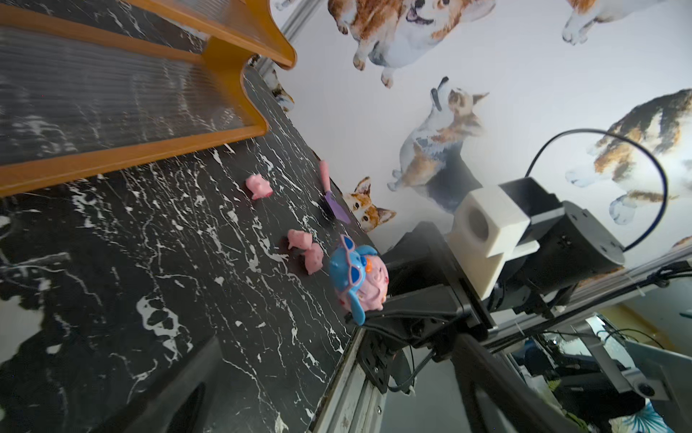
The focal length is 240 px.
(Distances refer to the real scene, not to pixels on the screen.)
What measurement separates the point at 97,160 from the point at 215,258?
14.3 centimetres

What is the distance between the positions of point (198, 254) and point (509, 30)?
2.623 feet

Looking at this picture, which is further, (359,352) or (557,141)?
(557,141)

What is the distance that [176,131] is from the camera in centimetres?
35.3

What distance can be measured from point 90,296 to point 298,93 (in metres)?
0.746

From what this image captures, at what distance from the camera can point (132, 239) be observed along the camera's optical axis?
23.7cm

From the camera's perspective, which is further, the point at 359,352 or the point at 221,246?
the point at 359,352

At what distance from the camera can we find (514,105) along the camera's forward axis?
0.605 m

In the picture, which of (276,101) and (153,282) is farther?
(276,101)

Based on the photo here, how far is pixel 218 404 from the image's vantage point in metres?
0.218

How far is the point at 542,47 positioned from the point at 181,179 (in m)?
0.802

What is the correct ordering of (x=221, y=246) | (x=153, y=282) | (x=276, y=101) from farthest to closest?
1. (x=276, y=101)
2. (x=221, y=246)
3. (x=153, y=282)

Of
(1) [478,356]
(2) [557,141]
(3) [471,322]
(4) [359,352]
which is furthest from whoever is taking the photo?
(2) [557,141]

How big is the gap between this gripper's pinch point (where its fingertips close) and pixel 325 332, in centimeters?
30.4

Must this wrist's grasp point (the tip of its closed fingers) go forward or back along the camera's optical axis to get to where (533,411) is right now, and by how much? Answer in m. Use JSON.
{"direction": "back", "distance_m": 0.033}

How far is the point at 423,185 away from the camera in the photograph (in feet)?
2.321

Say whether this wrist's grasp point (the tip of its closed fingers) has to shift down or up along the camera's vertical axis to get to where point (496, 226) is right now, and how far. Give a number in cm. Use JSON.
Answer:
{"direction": "up", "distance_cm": 4.2}

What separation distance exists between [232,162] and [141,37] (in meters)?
0.252

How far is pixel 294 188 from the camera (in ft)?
1.778

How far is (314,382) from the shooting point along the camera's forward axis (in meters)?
0.310

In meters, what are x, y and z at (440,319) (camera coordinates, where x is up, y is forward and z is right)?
(-0.075, 0.179, 0.076)

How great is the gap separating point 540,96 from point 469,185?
246 millimetres

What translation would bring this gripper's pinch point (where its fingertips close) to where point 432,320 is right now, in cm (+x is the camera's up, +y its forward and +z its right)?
(-3.0, 9.5, 7.4)

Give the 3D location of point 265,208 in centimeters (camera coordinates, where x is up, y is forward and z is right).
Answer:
(0.6, 42.3, -12.9)

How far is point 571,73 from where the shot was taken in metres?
0.558

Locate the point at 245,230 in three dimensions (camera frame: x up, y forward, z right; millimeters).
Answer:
(-26, 358, -137)

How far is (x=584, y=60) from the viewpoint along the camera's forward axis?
21.50 inches
